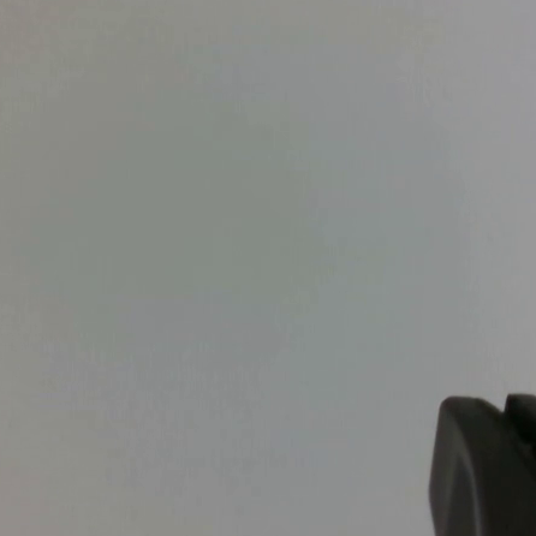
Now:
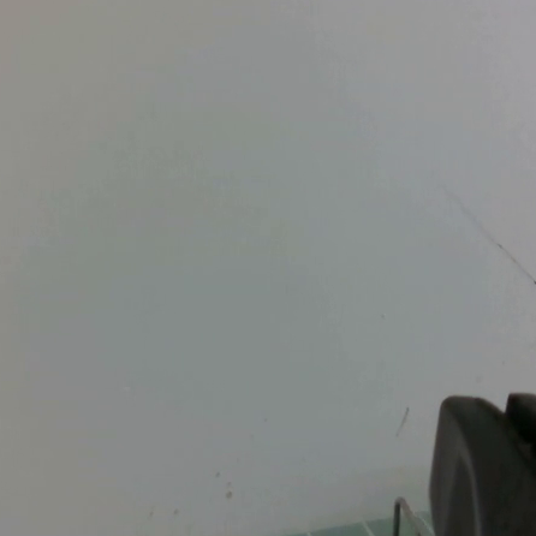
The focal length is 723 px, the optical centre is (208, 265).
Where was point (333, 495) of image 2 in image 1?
out of view
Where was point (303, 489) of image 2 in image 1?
out of view
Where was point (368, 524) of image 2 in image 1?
out of view
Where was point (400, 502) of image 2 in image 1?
out of view
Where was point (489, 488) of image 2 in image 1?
on the gripper
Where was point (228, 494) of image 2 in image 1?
out of view
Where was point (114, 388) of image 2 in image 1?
out of view
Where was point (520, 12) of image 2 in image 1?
out of view
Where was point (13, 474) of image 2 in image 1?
out of view
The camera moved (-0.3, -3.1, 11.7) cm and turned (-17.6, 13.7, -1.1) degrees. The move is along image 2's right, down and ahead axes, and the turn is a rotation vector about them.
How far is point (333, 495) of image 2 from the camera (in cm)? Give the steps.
Same point in image 1: out of view, so can't triangulate
Estimated depth ≈ 61.9 cm
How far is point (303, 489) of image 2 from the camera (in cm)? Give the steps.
Same point in image 1: out of view, so can't triangulate
Estimated depth ≈ 61.0 cm
